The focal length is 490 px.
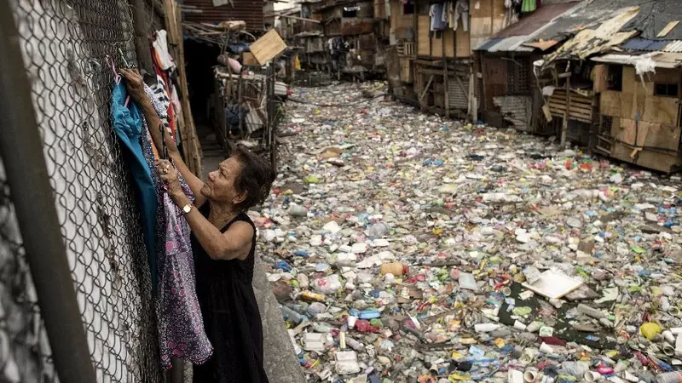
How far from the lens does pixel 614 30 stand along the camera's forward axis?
10.2 meters

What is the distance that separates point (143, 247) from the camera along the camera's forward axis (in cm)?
238

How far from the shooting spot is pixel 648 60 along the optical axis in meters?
8.34

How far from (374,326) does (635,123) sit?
24.1 feet

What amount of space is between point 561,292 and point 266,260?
3424mm

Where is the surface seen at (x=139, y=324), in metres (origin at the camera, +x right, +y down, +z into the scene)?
(-0.89, 0.59, 2.16)

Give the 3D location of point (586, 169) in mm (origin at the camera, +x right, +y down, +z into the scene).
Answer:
(4786, -423, 9461)

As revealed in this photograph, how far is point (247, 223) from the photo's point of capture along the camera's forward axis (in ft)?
7.75

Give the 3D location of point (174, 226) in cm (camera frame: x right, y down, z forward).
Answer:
(-71, 15, 208)

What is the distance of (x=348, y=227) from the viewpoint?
23.8ft

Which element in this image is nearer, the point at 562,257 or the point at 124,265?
the point at 124,265

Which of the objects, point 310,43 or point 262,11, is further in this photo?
point 310,43

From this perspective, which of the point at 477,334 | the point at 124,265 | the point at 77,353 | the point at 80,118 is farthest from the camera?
the point at 477,334

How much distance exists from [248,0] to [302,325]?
479 inches

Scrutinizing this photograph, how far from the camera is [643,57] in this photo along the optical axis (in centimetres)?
851

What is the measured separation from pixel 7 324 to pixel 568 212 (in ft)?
24.7

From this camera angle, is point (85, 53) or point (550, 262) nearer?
point (85, 53)

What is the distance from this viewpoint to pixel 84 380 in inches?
51.3

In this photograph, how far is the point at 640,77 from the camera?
8.80 meters

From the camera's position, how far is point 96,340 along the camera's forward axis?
5.36 ft

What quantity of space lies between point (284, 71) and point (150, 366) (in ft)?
84.3

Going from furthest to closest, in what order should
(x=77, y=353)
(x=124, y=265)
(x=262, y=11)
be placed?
(x=262, y=11) > (x=124, y=265) > (x=77, y=353)

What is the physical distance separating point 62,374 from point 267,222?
239 inches
